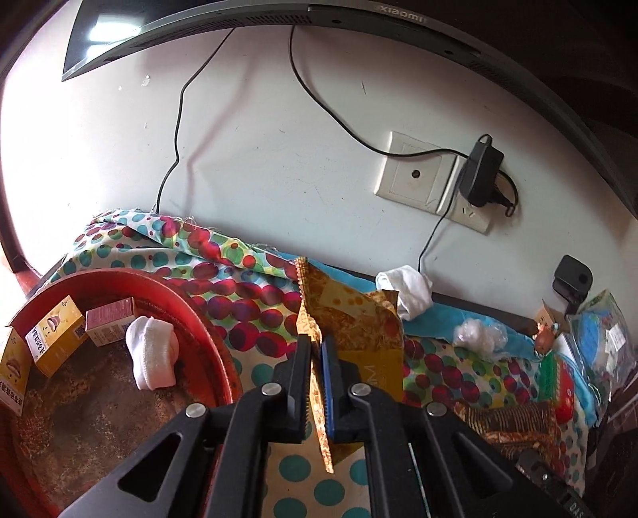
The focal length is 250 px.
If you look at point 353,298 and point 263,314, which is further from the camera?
point 263,314

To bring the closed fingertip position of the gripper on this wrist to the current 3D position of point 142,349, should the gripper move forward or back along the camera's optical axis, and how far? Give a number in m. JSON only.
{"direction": "forward", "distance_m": 0.022}

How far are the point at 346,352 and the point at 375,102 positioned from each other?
0.861 feet

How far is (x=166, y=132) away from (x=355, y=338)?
37.6cm

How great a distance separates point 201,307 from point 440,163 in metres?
0.32

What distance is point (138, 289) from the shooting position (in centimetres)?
22.2

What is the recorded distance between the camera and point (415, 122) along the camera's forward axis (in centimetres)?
22.6

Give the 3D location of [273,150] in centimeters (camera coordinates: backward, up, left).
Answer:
(-27.8, 15.7, 5.2)

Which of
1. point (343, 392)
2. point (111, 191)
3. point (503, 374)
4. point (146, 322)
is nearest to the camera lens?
point (343, 392)

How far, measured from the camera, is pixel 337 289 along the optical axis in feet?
0.46

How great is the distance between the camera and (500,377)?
0.769 feet

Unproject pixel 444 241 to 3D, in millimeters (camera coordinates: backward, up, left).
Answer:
(-313, 48, -185)

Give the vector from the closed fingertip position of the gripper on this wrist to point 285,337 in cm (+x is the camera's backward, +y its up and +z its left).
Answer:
(-11.7, -3.0, 3.0)

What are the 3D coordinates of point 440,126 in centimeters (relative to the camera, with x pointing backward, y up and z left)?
(-22.1, 17.4, -14.8)

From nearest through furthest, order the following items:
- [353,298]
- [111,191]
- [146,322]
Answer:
[353,298] < [146,322] < [111,191]

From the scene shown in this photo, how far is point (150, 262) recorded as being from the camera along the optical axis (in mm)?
284

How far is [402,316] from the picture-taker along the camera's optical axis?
27.3cm

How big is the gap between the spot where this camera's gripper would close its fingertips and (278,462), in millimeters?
115

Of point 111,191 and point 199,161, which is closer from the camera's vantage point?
point 199,161

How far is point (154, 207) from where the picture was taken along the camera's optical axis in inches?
12.79

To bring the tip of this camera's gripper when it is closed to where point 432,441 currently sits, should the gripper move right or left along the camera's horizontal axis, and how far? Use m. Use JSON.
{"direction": "right", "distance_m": 0.031}

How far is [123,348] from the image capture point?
0.19 meters

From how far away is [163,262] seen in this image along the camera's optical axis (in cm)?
29.3

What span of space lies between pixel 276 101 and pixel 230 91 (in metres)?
0.07

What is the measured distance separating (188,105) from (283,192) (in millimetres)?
193

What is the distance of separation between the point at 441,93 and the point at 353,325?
27.6cm
